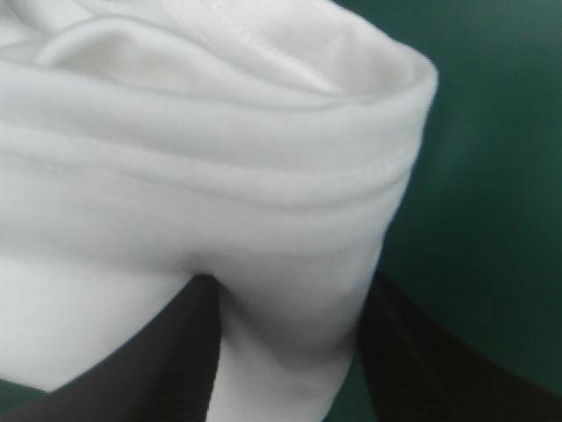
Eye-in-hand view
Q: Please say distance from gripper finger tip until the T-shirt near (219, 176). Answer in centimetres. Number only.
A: 4.2
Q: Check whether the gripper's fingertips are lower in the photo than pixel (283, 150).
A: yes
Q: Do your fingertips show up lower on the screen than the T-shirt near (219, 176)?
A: yes
